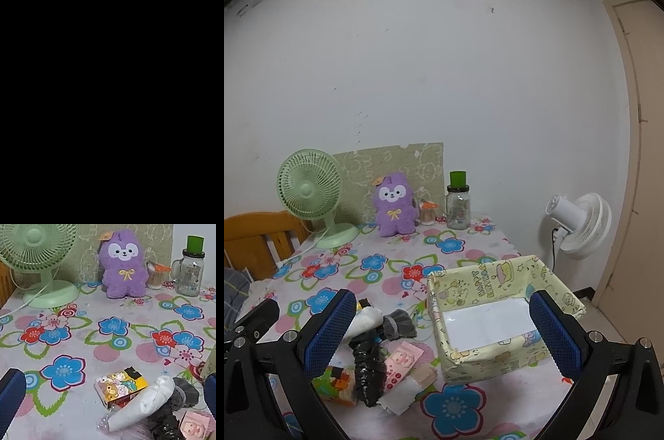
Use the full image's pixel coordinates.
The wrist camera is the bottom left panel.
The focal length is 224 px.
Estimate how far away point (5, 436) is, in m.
0.26
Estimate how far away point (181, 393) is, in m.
0.30
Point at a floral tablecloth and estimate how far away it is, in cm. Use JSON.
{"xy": [74, 337], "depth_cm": 48.4}
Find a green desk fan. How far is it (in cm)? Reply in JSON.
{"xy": [35, 243], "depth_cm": 47.7}
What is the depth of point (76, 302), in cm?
63.3
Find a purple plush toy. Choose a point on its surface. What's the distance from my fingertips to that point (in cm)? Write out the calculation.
Where the fingertips would meet: pixel (113, 366), depth ≈ 13.1 cm
Purple plush toy: pixel (124, 265), depth ≈ 64.1 cm
Ahead = object depth − fingertip depth = 64.1 − 13.1 = 51.0 cm
Right of the fingertips ≈ 3.1 cm
Down from the fingertips ≈ -15.9 cm
Total distance = √(ahead² + right² + down²) = √(51.0² + 3.1² + (-15.9)²) = 53.5 cm
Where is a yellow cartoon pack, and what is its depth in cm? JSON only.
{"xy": [120, 384], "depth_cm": 33.1}
